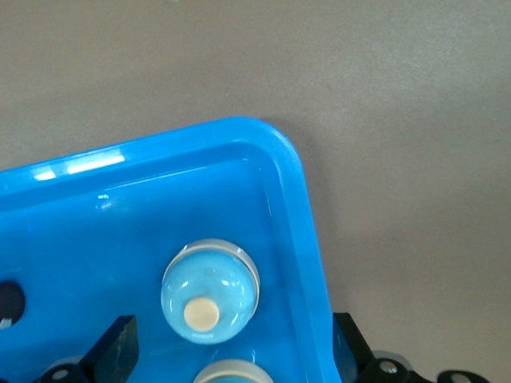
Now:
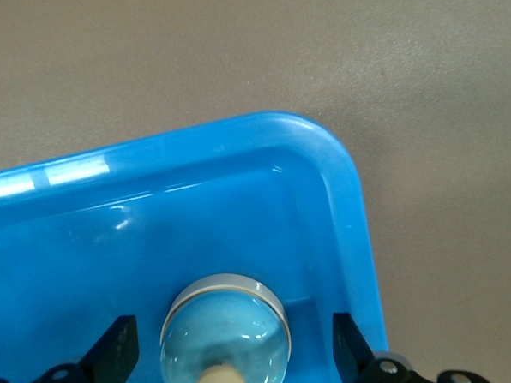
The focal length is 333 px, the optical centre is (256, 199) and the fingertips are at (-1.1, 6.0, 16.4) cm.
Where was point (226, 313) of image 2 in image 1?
[209, 263]
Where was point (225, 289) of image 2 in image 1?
[210, 247]
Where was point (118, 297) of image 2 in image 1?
[126, 262]
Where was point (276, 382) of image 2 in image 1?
[244, 317]
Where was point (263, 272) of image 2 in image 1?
[240, 238]
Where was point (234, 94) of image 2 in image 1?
[217, 103]
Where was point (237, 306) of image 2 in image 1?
[218, 260]
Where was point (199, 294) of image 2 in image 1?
[190, 251]
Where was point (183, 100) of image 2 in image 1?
[179, 108]
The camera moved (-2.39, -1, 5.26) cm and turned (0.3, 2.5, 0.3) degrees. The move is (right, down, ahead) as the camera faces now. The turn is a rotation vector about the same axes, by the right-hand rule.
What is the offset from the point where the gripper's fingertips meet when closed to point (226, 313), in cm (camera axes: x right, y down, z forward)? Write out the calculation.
In image 1: (209, 263)
Lens distortion: small
Without the rotation = (209, 263) rotated by (-0.3, -2.5, -0.3) degrees = (194, 266)
Parallax in y = 266 - 313 = -47 px
Pixels from centre = 266 - 199 = 67 px
Depth = (focal length * move down - pixels from centre * move ahead) / parallax = (333 * (-1) - 67 * 5.26) / (-47) = (-333 - 352.42) / (-47) = -685.42 / (-47) = 14.6 cm
Right of the camera = (x - centre x) * depth / focal length = (226 - 256) * 14.6 / 333 = -1.3 cm
Down from the camera = (y - centre y) * depth / focal length = (313 - 199) * 14.6 / 333 = 5.0 cm
From the fingertips = (right, down, depth) - fingertips = (-1.3, 5.0, 14.6) - (-1.1, 6.0, 16.4) = (-0.2, -1.0, -1.8) cm
Between the fingers? maybe
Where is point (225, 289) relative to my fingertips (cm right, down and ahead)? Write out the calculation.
In image 1: (210, 247)
Lens distortion: small
Without the rotation = (210, 247) rotated by (-0.3, -2.5, -0.3) degrees = (195, 249)
Parallax in y = 249 - 289 = -40 px
Pixels from centre = 249 - 199 = 50 px
Depth = (focal length * move down - pixels from centre * move ahead) / parallax = (333 * (-1) - 50 * 5.26) / (-40) = (-333 - 263) / (-40) = -596 / (-40) = 14.9 cm
Right of the camera = (x - centre x) * depth / focal length = (225 - 256) * 14.9 / 333 = -1.4 cm
Down from the camera = (y - centre y) * depth / focal length = (289 - 199) * 14.9 / 333 = 4.0 cm
From the fingertips = (right, down, depth) - fingertips = (-1.4, 4.0, 14.9) - (-1.1, 6.0, 16.4) = (-0.3, -2.0, -1.5) cm
Between the fingers? no
